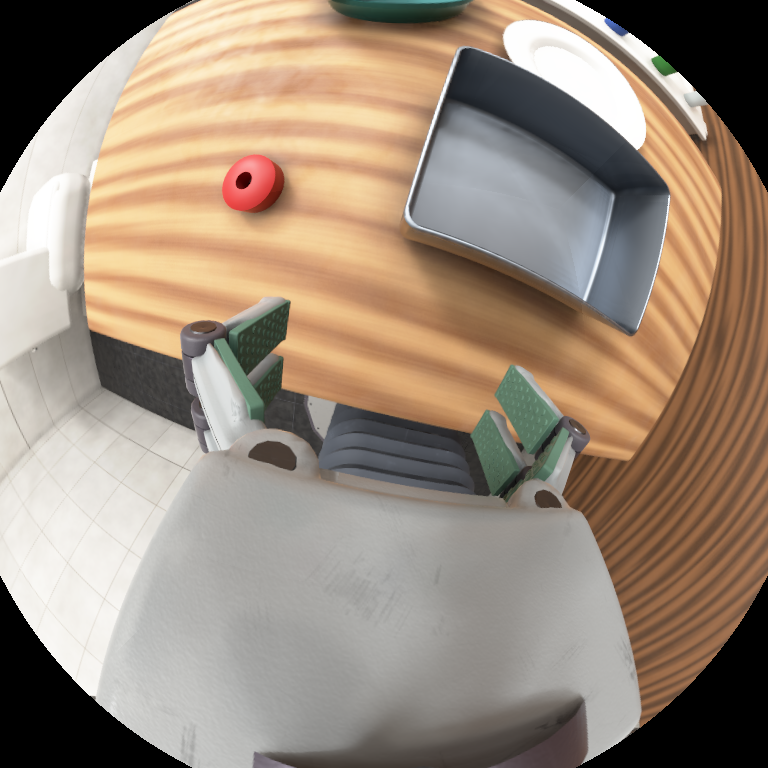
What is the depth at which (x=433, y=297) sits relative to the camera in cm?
21.0

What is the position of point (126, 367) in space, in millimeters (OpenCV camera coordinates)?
(-1780, -114, 1150)

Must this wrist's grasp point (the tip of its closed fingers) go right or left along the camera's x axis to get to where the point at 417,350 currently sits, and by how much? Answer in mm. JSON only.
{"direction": "right", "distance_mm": 26}

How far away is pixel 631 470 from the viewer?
1.867 ft

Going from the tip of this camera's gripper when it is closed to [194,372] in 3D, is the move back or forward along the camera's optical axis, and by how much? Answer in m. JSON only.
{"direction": "back", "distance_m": 0.070}

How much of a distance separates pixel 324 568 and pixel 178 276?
30.4cm

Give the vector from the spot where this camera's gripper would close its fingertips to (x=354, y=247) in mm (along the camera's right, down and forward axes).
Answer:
(-29, -108, 63)

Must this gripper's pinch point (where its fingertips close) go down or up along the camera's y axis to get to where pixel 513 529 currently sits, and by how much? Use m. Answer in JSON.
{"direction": "down", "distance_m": 0.029}

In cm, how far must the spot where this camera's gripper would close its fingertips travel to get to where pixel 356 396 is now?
13.4

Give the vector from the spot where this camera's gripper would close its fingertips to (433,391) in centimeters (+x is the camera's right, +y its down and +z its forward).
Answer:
(4.5, 1.2, 12.4)

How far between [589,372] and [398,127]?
0.318m

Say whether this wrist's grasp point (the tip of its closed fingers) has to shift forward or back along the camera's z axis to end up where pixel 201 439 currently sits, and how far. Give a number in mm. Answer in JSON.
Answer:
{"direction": "back", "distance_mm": 49}

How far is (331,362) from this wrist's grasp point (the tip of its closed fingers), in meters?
0.126

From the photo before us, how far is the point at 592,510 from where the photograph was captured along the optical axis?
683 mm

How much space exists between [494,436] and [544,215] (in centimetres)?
20.1

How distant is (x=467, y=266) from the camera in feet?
0.642

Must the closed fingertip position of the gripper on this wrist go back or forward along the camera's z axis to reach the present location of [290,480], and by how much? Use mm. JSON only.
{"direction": "back", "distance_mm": 95}

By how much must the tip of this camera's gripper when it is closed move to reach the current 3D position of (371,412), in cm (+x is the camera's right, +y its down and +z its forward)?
(-3.0, 6.2, 39.1)

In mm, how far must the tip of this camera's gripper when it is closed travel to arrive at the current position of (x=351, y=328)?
112

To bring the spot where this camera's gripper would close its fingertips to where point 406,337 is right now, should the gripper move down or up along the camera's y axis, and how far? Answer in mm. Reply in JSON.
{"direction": "up", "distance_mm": 37}
